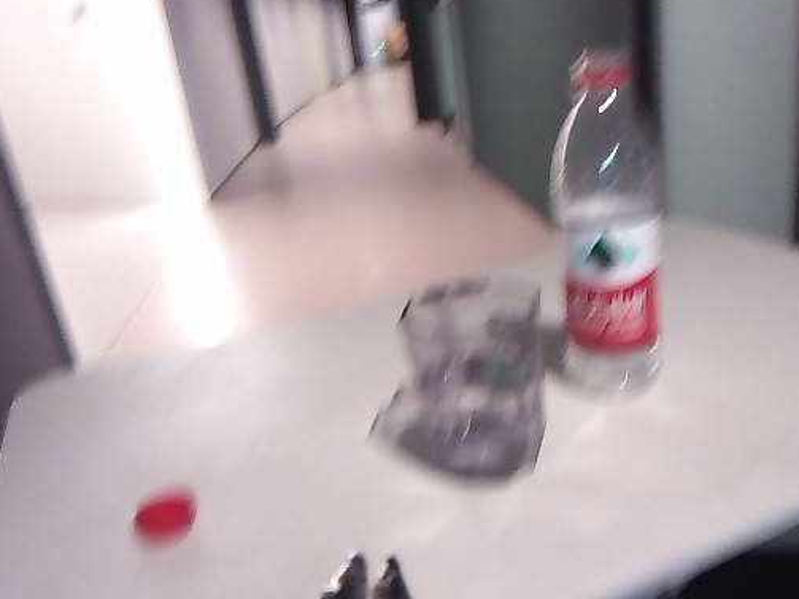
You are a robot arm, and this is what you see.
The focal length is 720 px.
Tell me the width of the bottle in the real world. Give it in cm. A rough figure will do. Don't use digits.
Six centimetres
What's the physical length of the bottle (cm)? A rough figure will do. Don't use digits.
Twenty-two centimetres
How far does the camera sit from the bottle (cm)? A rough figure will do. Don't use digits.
Forty-four centimetres
